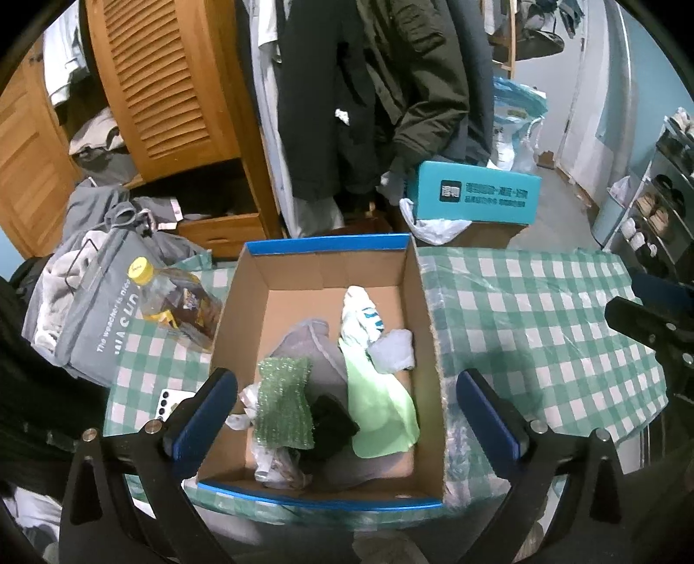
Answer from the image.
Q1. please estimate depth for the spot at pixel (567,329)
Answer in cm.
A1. The estimated depth of the spot at pixel (567,329) from the camera is 35.9 cm.

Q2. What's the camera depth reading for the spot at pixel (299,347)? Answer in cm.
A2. The spot at pixel (299,347) has a depth from the camera of 31.4 cm.

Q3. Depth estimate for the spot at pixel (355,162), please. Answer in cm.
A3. The camera depth at the spot at pixel (355,162) is 56.7 cm.

